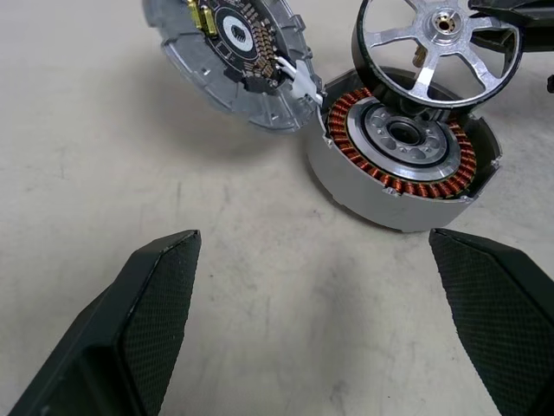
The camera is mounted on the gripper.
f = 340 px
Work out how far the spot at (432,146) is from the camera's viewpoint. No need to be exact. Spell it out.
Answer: one hundred sixty-four millimetres
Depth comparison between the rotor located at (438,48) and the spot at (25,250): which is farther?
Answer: the rotor located at (438,48)
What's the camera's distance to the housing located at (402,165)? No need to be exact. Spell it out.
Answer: one hundred fifty-four millimetres
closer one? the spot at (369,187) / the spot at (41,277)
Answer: the spot at (41,277)
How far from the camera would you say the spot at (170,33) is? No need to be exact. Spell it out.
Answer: one hundred eighteen millimetres
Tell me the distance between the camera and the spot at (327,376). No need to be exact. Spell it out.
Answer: one hundred nineteen millimetres
